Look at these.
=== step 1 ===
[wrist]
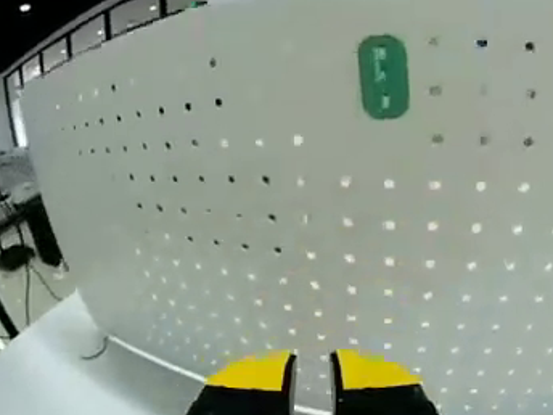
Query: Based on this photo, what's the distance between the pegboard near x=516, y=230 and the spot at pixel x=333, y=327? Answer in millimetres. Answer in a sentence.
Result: The Euclidean distance from the pegboard near x=516, y=230 to the spot at pixel x=333, y=327 measures 147mm.
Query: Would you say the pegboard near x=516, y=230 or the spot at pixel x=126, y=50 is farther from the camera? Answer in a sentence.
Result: Of the pegboard near x=516, y=230 and the spot at pixel x=126, y=50, the one farther from the camera is the spot at pixel x=126, y=50.
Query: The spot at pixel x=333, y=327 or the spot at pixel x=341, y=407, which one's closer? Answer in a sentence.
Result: Measured from the camera, the closer of the spot at pixel x=341, y=407 and the spot at pixel x=333, y=327 is the spot at pixel x=341, y=407.
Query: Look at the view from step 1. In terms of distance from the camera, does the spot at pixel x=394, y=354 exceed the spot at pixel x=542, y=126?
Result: yes
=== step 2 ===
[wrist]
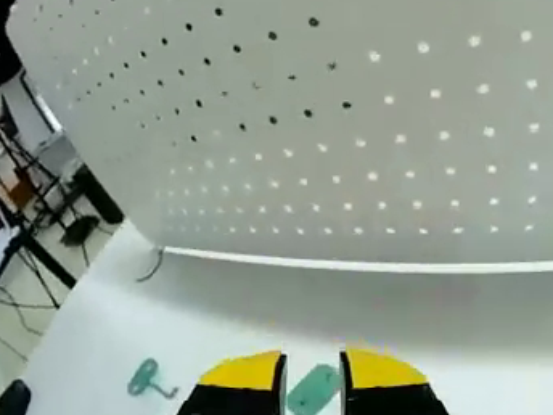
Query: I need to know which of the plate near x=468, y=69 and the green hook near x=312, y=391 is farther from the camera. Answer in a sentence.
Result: Between the plate near x=468, y=69 and the green hook near x=312, y=391, the object deeper in the scene is the green hook.
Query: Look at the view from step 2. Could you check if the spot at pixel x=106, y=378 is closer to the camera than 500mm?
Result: yes
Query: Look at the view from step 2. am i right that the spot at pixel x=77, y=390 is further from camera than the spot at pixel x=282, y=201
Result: yes
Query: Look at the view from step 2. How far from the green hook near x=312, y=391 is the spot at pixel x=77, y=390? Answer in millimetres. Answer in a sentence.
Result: distance from the spot at pixel x=77, y=390 to the green hook near x=312, y=391 is roughly 300mm
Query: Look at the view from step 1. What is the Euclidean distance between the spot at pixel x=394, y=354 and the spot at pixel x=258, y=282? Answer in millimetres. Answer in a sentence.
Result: As the crow flies, the spot at pixel x=394, y=354 to the spot at pixel x=258, y=282 is 118mm.
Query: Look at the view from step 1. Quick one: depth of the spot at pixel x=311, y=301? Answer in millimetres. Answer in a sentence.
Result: The spot at pixel x=311, y=301 has a depth from the camera of 239mm.
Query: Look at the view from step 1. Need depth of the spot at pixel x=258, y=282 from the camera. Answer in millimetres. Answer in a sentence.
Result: The distance between the lens and the spot at pixel x=258, y=282 is 253mm.
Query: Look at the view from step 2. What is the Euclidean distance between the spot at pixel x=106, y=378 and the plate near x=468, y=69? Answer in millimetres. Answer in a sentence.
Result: In the real scene, the spot at pixel x=106, y=378 and the plate near x=468, y=69 are separated by 423mm, point to point.
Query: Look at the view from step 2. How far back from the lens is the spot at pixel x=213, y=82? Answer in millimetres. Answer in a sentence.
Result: The camera is separated from the spot at pixel x=213, y=82 by 208mm.
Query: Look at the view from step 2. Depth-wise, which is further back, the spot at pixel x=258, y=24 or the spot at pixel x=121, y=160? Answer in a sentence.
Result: For the spot at pixel x=258, y=24 versus the spot at pixel x=121, y=160, the deeper object is the spot at pixel x=121, y=160.
